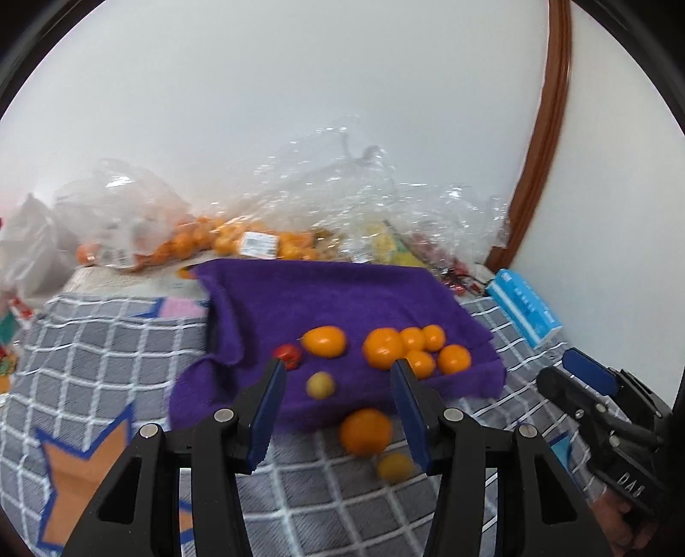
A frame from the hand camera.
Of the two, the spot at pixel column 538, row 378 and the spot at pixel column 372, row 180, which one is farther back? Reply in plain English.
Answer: The spot at pixel column 372, row 180 lies farther out.
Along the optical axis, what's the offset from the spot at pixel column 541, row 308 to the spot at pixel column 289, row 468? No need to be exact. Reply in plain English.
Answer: Just about -20 centimeters.
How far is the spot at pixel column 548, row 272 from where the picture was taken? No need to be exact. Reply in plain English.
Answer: About 53 centimeters.
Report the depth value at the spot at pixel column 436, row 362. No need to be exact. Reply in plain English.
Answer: Approximately 29 centimeters.
